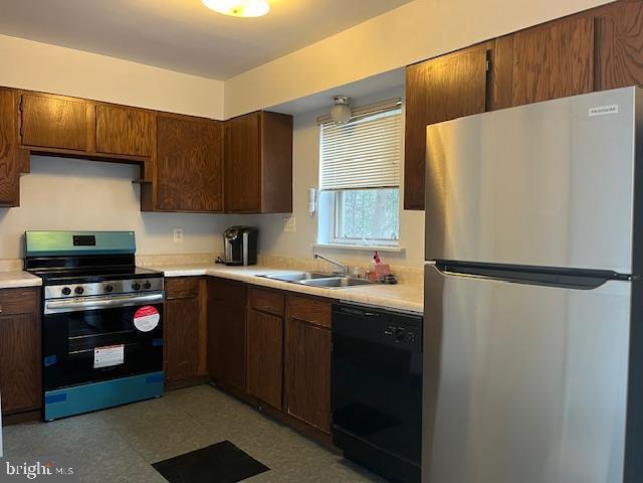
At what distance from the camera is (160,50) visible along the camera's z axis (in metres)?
3.41

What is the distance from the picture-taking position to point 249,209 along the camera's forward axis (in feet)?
12.6

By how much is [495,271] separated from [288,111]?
98.5 inches

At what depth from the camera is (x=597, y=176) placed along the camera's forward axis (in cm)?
136

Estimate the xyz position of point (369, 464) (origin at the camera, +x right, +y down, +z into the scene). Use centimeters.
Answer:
(22, 105, 236)

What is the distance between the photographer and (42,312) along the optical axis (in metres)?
2.99

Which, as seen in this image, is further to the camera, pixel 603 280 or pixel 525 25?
pixel 525 25

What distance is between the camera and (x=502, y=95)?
6.96 feet

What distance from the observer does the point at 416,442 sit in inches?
83.0

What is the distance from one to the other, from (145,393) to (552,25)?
312cm

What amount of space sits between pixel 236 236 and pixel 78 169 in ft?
4.10

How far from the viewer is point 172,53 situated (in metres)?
3.46

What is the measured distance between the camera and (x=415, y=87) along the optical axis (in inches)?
97.7

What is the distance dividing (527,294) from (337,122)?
215 centimetres

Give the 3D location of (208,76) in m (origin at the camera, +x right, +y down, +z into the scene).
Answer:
(-0.90, -1.31, 4.02)

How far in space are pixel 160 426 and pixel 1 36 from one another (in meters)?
2.60

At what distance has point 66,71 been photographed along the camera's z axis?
3.40 meters

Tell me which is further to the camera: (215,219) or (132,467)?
(215,219)

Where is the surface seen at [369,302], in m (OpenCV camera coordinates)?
(0.22, 0.28, 2.35)

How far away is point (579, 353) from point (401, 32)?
1.89 metres

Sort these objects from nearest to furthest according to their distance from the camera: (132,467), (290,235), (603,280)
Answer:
(603,280) < (132,467) < (290,235)

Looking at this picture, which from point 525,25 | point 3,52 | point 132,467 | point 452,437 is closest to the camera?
point 452,437

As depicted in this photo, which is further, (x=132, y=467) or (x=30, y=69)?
(x=30, y=69)
